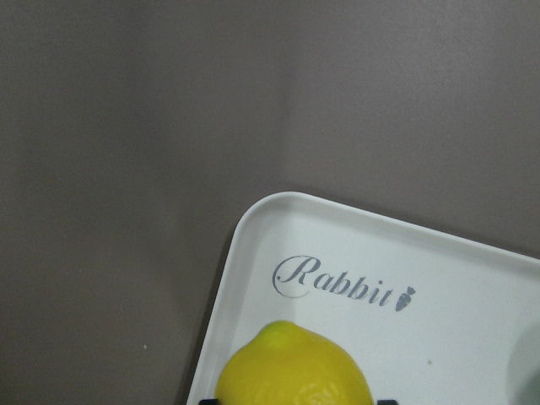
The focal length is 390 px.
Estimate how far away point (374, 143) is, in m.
0.25
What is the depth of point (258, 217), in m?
0.24
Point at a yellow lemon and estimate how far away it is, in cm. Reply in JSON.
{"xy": [289, 366], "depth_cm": 14.7}
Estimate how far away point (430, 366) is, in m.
0.24
